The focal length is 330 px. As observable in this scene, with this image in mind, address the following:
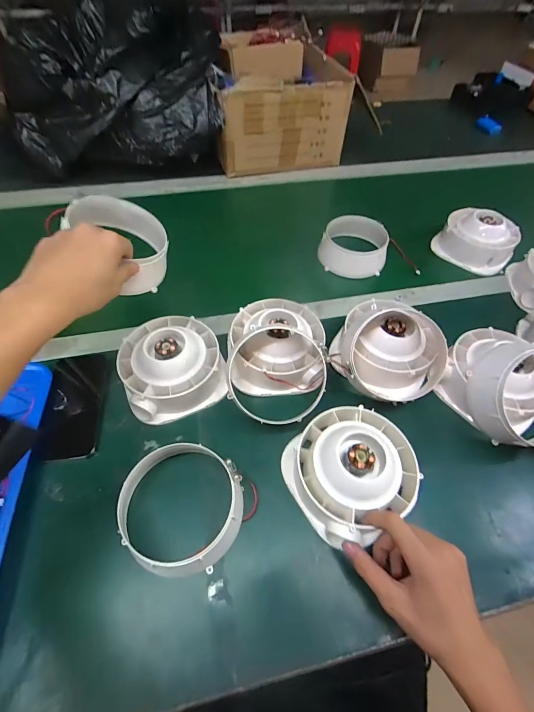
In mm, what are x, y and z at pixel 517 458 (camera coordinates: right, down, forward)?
(316, 129, 420)

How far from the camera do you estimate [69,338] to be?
499 millimetres

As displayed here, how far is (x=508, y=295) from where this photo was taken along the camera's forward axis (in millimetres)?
573

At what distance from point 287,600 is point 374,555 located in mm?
99

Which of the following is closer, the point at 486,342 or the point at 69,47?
the point at 486,342

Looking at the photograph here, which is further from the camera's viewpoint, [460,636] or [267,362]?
[267,362]

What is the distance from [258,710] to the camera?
35.9 cm

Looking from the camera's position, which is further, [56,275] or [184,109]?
[184,109]

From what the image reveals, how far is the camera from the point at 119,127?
0.675 m

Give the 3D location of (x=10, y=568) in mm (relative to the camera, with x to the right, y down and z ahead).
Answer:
(-249, 207, 324)

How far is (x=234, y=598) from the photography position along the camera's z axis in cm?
32.7

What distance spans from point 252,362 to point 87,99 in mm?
633

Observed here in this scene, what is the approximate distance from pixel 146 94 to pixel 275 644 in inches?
35.11

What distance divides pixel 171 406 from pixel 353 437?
8.92 inches

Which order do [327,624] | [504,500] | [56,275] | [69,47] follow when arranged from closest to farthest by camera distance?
[56,275] → [327,624] → [504,500] → [69,47]

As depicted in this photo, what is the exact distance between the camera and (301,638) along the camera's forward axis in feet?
1.040

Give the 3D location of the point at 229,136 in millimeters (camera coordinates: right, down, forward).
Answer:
(-80, -466, 705)

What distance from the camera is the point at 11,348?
9.66 inches

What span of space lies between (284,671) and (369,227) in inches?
25.28

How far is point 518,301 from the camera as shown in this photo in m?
0.564

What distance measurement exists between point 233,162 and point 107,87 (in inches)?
10.55

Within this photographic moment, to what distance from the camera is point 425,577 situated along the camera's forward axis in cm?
28.5

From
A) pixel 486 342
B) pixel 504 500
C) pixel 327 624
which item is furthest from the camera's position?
pixel 486 342
